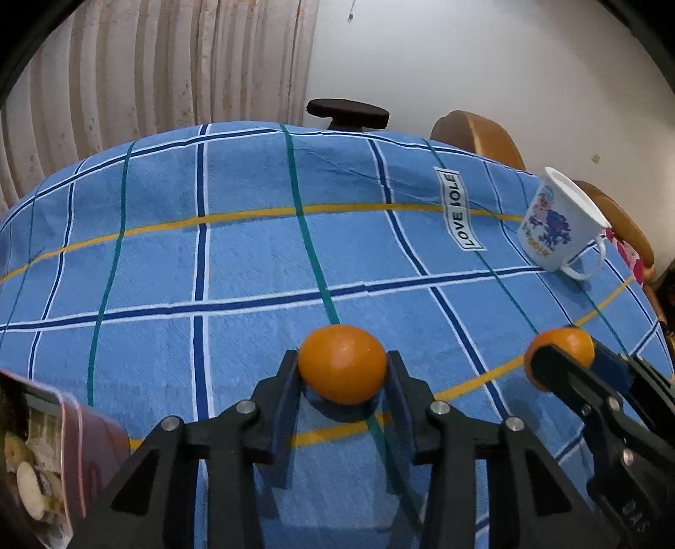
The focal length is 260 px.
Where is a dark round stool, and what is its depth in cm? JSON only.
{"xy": [350, 115], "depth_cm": 150.7}
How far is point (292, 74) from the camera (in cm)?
152.5
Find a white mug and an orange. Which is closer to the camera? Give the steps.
White mug: at (547, 237), depth ~ 21.0 cm
Orange: at (341, 361), depth ~ 10.1 cm
Depths: 10.1 < 21.0
Answer: orange
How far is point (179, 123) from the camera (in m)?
0.836
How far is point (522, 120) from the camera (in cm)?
151.8
